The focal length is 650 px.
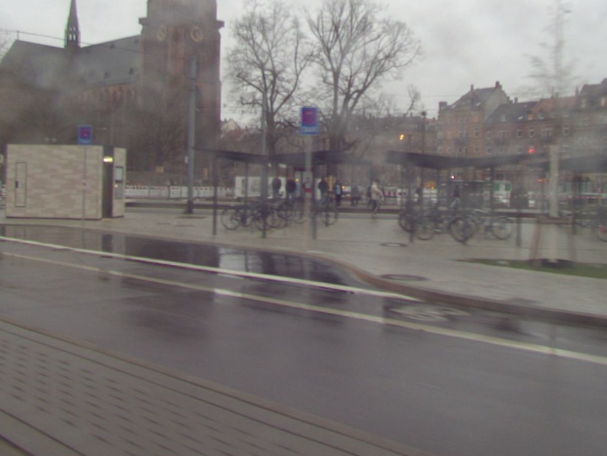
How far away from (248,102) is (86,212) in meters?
40.2

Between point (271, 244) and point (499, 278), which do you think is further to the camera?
point (271, 244)

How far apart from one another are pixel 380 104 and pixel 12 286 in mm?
46333

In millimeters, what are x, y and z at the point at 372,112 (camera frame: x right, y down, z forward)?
(6702, -10832, 62715)

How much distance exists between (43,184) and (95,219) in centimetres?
240

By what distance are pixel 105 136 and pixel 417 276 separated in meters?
13.8

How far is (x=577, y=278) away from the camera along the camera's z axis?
11.7 meters

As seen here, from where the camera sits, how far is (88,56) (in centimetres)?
2062

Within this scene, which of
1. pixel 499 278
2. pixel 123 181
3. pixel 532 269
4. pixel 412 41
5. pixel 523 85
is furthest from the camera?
pixel 412 41

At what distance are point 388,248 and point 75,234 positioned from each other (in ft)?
42.6

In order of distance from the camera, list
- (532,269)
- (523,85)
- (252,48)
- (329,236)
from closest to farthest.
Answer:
1. (532,269)
2. (523,85)
3. (329,236)
4. (252,48)

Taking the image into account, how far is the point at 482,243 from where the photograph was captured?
1952 centimetres

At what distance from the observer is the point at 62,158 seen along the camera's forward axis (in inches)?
975

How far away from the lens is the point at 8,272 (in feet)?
82.1

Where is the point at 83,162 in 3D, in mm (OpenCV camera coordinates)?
(-8347, -2421, 24677)

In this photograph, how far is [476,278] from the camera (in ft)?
36.0

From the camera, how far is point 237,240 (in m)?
18.0

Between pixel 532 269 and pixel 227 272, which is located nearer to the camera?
pixel 227 272

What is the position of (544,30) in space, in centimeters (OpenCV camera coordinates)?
(518, -411, 1373)

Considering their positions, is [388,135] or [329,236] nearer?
[329,236]

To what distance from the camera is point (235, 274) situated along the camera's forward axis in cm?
1139

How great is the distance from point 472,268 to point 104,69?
13876 millimetres

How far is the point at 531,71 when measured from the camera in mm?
14138
